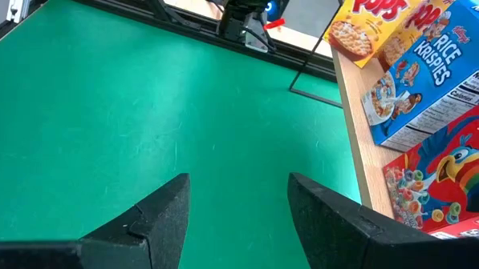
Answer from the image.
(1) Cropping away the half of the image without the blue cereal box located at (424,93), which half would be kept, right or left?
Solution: Right.
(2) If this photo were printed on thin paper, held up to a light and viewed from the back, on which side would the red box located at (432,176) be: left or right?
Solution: Left.
